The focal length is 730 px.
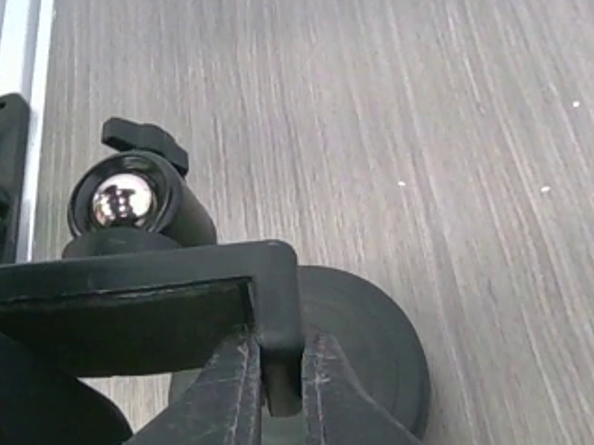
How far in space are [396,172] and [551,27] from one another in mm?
127

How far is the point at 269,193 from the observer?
409mm

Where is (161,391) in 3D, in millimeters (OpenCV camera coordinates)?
(-68, 85, 364)

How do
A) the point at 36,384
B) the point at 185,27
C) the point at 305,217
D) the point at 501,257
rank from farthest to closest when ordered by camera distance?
the point at 185,27, the point at 305,217, the point at 501,257, the point at 36,384

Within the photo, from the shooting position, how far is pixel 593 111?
387 millimetres

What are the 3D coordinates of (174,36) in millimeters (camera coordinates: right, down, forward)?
(-82, -123, 494)

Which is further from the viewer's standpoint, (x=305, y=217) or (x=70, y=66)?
(x=70, y=66)

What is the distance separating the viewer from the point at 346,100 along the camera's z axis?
43.0 centimetres

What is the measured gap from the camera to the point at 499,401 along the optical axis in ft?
1.054

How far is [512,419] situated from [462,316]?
0.053 metres

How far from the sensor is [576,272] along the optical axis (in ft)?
1.126

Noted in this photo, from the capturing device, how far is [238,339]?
13.3cm

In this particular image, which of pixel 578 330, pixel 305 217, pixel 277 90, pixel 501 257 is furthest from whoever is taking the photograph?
pixel 277 90

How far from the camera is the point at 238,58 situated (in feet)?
1.536

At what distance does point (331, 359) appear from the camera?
122mm

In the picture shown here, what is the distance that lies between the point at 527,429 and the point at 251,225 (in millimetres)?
177

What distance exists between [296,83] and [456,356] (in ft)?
0.646

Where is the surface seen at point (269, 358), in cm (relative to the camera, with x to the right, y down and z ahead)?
(-0.5, 2.4, 13.0)

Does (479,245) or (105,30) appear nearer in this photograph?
(479,245)

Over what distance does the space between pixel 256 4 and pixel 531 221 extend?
239 mm

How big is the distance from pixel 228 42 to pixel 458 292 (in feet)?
0.757

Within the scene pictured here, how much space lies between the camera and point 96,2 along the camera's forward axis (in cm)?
53.3

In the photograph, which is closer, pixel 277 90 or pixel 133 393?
pixel 133 393
